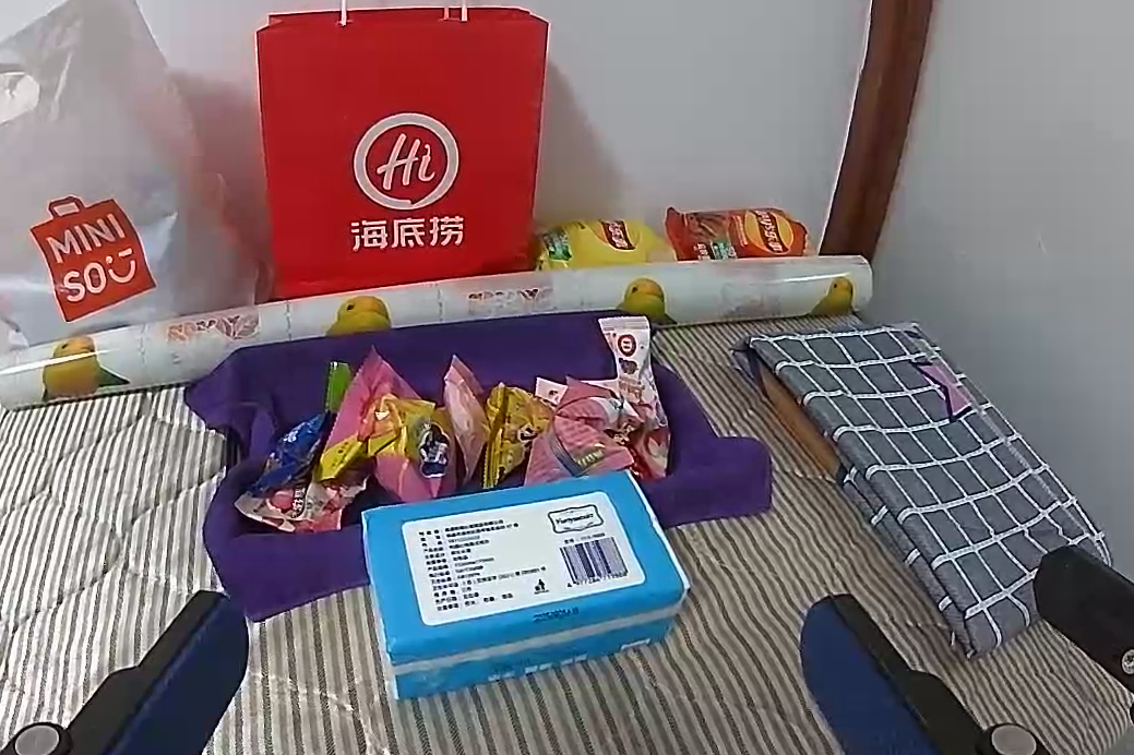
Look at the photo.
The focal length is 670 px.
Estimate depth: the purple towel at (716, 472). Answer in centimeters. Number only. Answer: 42.7
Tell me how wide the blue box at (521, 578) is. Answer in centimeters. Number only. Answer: 9.8
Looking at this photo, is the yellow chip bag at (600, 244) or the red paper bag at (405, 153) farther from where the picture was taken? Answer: yellow chip bag
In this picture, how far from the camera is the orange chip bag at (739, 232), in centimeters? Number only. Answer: 70.6
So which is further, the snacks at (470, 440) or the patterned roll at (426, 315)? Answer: patterned roll
